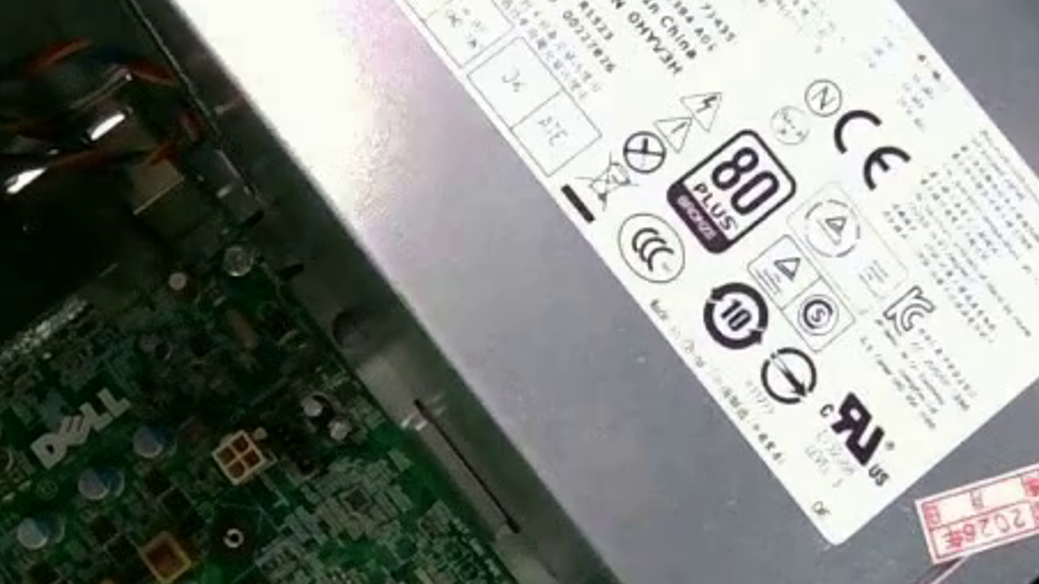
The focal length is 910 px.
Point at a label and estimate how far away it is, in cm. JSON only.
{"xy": [727, 106], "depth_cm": 9.5}
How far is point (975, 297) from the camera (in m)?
0.096
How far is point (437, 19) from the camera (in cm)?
9.4
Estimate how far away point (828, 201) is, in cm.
9.5
